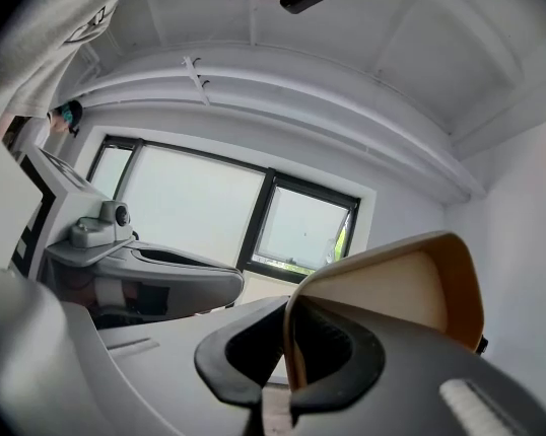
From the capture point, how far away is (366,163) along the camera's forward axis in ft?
3.601

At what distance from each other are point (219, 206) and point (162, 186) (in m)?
0.696

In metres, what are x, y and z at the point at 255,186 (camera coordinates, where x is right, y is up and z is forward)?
(-0.167, 0.297, 1.421)

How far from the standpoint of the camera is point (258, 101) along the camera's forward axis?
87.9 centimetres

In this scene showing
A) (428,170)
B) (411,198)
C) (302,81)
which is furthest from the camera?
(411,198)

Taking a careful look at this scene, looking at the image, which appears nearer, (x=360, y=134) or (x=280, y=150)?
(x=360, y=134)

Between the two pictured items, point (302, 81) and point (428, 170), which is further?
point (428, 170)

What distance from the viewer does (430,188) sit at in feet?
3.199

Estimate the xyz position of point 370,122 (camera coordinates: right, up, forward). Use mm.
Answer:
(581, 599, 741)

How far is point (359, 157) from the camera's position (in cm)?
107.6

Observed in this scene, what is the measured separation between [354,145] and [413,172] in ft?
1.907

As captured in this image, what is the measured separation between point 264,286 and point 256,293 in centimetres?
10.6

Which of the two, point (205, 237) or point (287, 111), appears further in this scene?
point (205, 237)

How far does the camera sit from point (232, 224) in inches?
55.58

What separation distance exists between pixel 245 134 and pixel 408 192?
152.1 cm

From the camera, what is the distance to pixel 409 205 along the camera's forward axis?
3.561 ft

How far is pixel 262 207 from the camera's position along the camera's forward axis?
1.362 m

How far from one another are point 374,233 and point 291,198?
0.799 meters

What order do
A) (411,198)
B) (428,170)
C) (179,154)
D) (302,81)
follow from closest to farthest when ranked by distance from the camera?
(302,81), (428,170), (411,198), (179,154)

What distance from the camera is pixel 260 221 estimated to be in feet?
4.476

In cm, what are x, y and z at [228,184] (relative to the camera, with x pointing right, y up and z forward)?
(-41.8, 31.9, 142.7)

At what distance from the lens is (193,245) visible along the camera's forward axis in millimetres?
1421

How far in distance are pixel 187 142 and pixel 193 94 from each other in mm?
438
